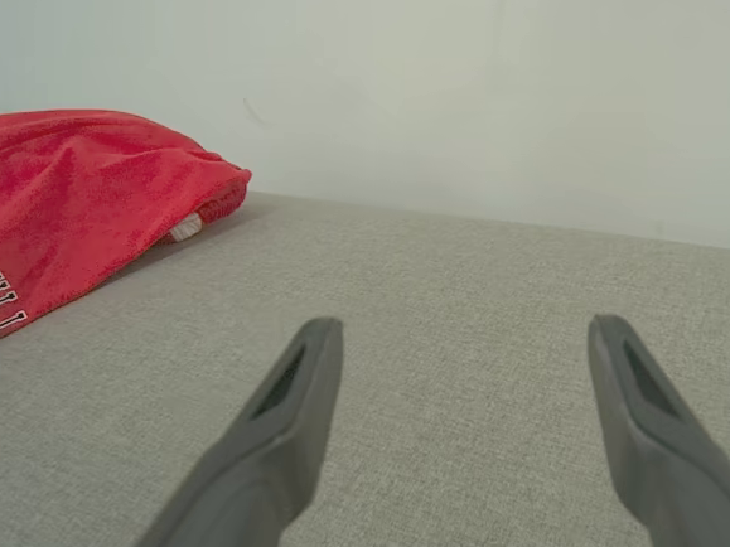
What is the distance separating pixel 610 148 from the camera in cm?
47.5

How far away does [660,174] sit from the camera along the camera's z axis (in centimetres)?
46.1

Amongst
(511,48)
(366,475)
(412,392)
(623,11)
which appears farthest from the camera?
(511,48)

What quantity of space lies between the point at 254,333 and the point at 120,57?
0.559m

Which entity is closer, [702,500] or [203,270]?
[702,500]

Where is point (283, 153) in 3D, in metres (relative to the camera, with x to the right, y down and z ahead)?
(-0.085, -0.128, 0.685)

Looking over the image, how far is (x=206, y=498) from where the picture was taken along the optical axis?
0.249 ft

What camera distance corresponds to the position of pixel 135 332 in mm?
343

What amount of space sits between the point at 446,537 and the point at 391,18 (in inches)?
17.85

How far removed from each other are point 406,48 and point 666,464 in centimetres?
51.7

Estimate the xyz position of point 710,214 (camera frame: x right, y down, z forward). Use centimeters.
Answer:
(27.3, -4.7, 45.3)

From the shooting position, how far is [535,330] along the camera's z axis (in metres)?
0.276

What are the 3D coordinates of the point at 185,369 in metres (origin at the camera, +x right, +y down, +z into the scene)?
(-0.080, 0.044, 0.303)

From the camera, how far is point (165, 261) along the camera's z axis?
0.410m

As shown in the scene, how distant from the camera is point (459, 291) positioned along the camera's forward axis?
317mm

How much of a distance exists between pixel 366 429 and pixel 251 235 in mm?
219

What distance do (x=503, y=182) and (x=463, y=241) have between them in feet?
0.633

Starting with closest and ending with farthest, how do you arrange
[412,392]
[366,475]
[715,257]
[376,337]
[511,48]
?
1. [366,475]
2. [412,392]
3. [376,337]
4. [715,257]
5. [511,48]

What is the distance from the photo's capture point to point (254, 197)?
0.508 m

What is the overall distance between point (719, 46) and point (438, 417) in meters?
0.344

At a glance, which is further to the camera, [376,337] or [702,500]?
[376,337]

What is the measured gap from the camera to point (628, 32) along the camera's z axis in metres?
0.426

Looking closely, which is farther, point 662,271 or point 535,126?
point 535,126
